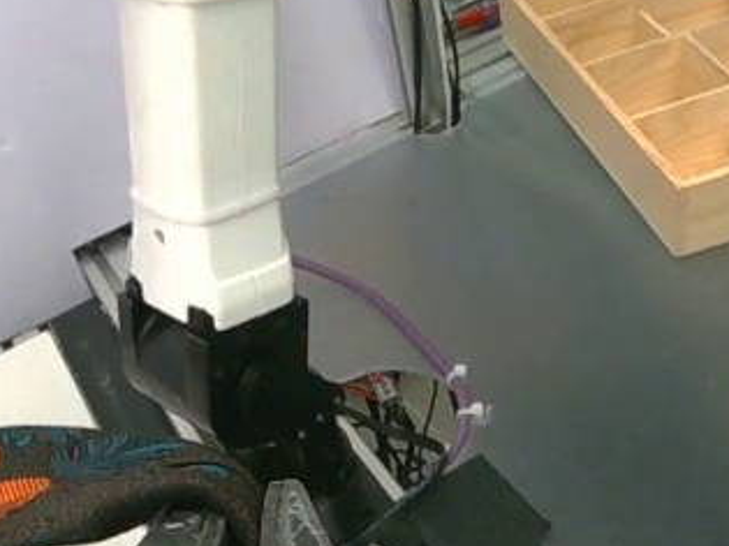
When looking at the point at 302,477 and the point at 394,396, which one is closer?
the point at 302,477

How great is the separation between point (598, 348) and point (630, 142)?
143 mm

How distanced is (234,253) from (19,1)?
345 millimetres

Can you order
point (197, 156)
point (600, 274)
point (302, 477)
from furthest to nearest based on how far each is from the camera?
point (600, 274) > point (302, 477) > point (197, 156)

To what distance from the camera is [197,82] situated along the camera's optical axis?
390 millimetres

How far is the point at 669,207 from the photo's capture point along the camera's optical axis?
2.054 ft

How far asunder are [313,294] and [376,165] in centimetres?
14.9

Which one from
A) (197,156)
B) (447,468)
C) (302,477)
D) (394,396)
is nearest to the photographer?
(197,156)

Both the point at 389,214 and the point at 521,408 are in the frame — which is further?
the point at 389,214

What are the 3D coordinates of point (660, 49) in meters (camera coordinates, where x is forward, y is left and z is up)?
(0.732, -0.203, 0.152)

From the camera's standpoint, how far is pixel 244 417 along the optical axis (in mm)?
446

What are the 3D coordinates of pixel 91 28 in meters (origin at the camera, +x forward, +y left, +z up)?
(0.704, 0.191, 0.168)

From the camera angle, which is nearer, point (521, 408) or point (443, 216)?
point (521, 408)

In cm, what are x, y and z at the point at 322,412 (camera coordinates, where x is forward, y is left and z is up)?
(48.5, 2.1, -6.9)

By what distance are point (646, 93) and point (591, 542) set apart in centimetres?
36.6

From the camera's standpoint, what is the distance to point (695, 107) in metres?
0.67

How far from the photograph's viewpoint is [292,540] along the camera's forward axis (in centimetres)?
11.0

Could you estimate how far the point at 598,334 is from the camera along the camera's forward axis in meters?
0.60

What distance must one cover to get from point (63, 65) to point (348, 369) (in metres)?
0.30

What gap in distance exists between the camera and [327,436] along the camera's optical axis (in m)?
0.50

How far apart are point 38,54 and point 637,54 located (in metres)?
0.41

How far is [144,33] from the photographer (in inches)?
15.34

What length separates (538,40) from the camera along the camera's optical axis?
0.78 m
